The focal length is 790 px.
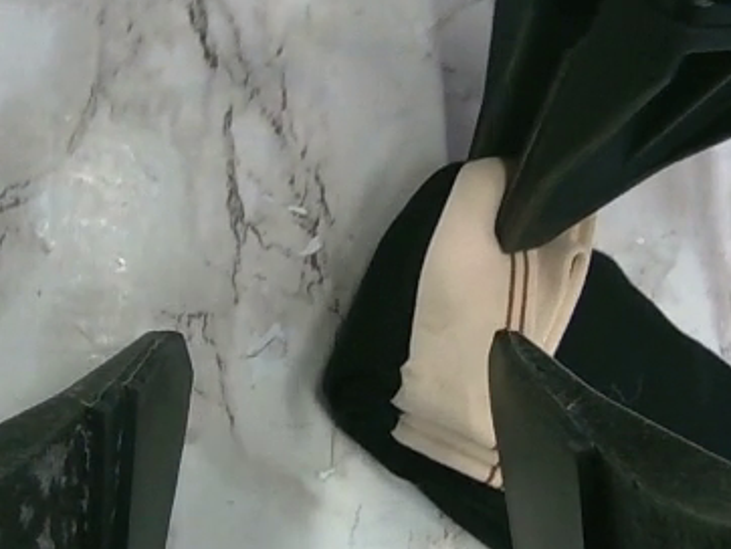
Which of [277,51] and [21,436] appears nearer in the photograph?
[21,436]

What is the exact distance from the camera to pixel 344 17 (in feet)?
0.697

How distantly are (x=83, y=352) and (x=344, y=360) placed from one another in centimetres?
5.9

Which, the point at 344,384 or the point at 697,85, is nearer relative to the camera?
the point at 697,85

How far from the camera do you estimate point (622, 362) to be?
9.27 inches

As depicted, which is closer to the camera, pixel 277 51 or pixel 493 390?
pixel 493 390

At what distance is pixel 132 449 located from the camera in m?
0.110

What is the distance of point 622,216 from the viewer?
0.257 metres

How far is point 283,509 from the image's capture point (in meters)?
0.187

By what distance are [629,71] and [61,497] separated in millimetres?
119

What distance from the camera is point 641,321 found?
0.795 feet

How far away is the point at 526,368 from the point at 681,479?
41 millimetres

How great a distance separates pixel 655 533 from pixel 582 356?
0.562 ft

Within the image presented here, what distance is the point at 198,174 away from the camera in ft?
0.612

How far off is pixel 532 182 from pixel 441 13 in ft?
0.247

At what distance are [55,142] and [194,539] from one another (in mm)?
92

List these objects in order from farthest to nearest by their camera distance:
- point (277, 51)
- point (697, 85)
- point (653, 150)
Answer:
point (277, 51) > point (653, 150) > point (697, 85)

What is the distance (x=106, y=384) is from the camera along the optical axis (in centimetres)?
11.3

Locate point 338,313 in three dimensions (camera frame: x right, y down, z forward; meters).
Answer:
(-0.007, 0.010, 0.200)

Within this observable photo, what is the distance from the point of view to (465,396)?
18.6cm

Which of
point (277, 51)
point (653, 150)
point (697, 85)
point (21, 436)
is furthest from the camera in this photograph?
point (277, 51)

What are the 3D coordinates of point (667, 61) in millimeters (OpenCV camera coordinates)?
(54, -38, 139)

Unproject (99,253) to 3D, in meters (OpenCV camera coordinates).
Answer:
(-0.058, -0.005, 0.173)
